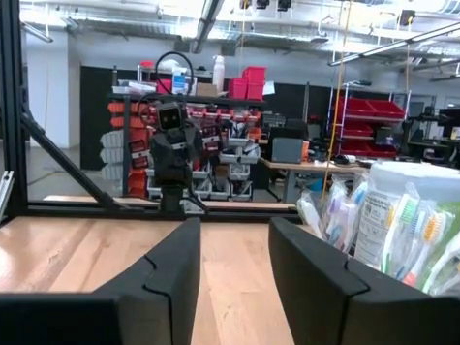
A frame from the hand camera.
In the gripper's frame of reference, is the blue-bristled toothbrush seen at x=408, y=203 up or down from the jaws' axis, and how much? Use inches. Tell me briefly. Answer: You'd move 3.6 in down.
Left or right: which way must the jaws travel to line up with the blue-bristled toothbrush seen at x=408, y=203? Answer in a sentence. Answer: To reach the blue-bristled toothbrush seen at x=408, y=203, the hand has to go right.
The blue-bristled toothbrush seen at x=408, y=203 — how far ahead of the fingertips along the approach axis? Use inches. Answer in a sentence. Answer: The along-axis distance from the fingertips to the blue-bristled toothbrush seen at x=408, y=203 works out to 8.3 in.
